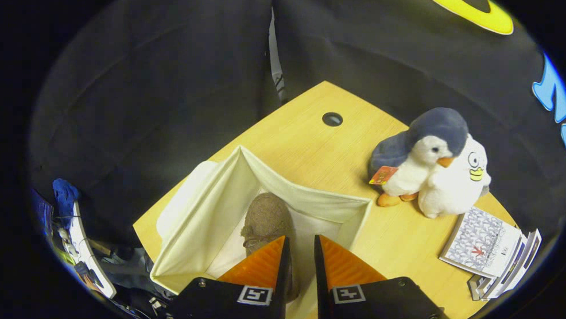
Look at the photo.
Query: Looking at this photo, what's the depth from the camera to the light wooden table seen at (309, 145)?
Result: It's roughly 46.0 cm from the lens.
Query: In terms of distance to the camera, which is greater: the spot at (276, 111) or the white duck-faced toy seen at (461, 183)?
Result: That's the spot at (276, 111).
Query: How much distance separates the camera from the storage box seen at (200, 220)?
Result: Depth: 22.8 cm.
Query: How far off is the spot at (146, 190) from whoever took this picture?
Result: Roughly 77.5 cm.
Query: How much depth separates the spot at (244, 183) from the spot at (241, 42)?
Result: Approximately 30.6 cm.
